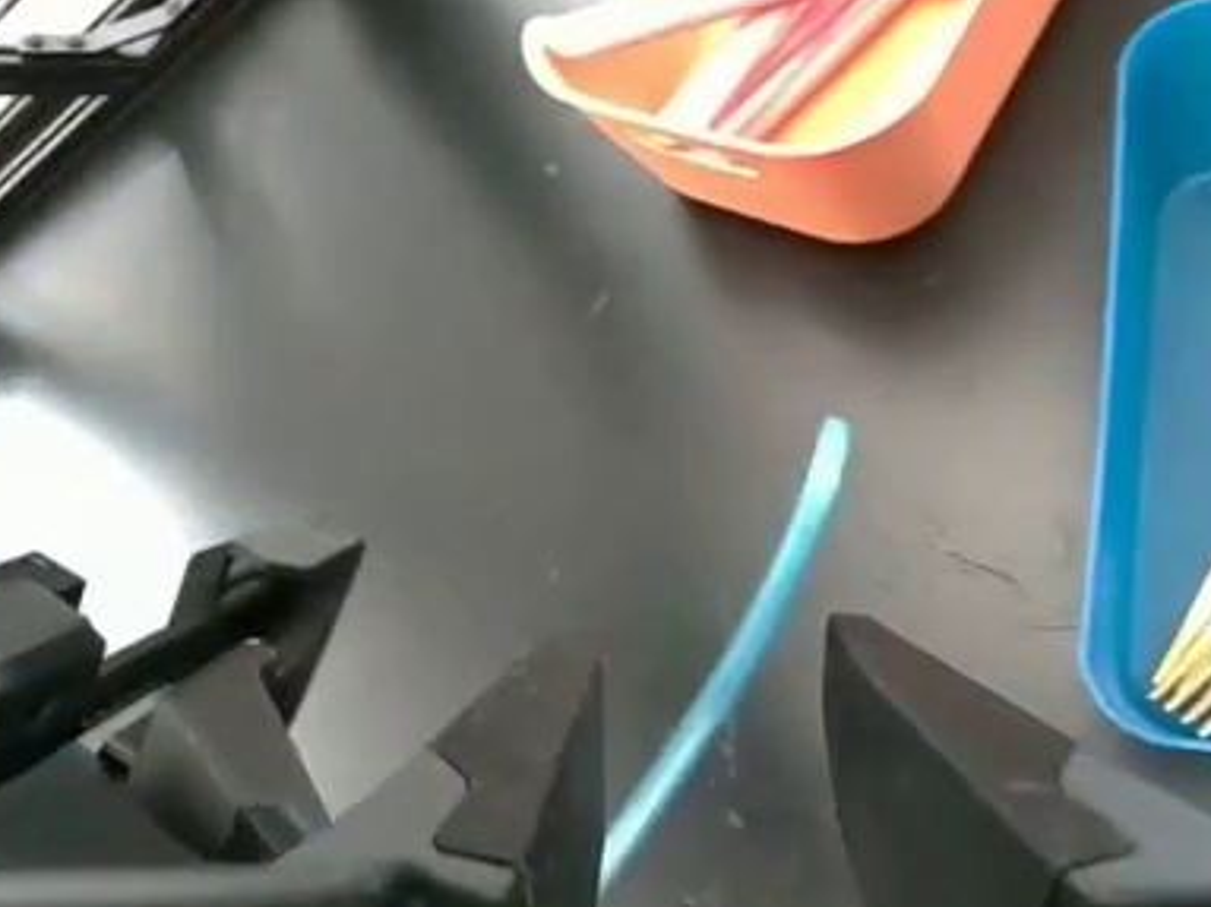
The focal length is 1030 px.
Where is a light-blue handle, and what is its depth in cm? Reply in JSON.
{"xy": [744, 655], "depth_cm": 33.5}
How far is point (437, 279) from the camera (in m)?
0.45
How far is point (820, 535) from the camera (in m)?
0.34
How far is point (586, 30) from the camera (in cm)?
34.7
